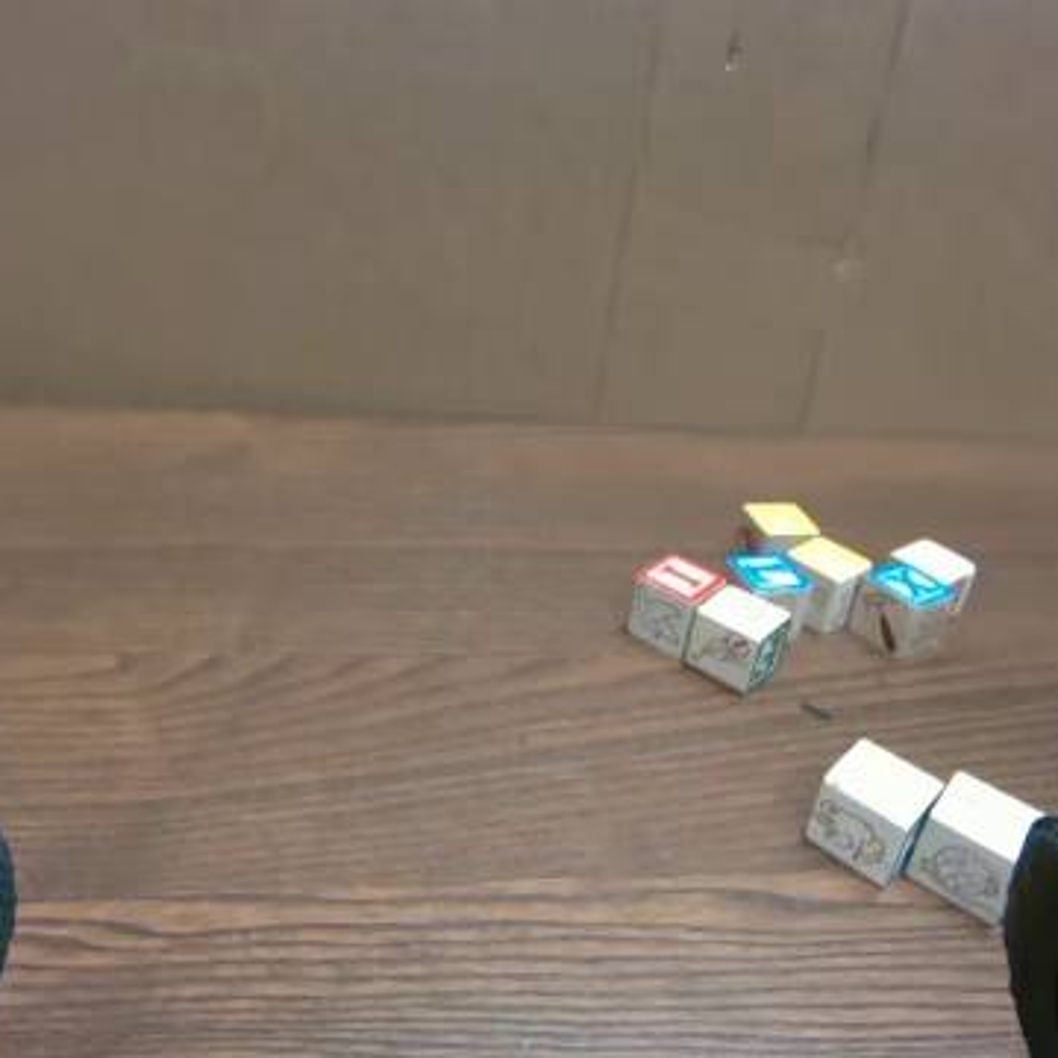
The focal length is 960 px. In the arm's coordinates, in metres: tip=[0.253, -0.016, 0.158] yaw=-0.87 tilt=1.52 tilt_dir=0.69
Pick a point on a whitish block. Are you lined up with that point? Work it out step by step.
Whitish block: pixel (880, 792)
Spot straight below the gripper: below the image
Gap right in the image ≈ 0.143 m
Gap up in the image ≈ 0.166 m
Image right, in the arm's axes = (cos(yaw), sin(yaw)) = (cos(-0.87), sin(-0.87)) = (0.645, -0.764)
Image up, in the arm's axes = (-sin(yaw), cos(yaw)) = (0.764, 0.645)
Move = gap right × image right + gap up × image up = 0.143 × (0.645, -0.764) + 0.166 × (0.764, 0.645) = (0.219, -0.002) m
New position = tip + move = (0.253, -0.016) + (0.219, -0.002) = (0.472, -0.018) m
Length of the move = √(0.219² + (-0.002)²) = 0.219 m
Lined up (within 0.02 m)? 0.219 ≥ 0.02, so no
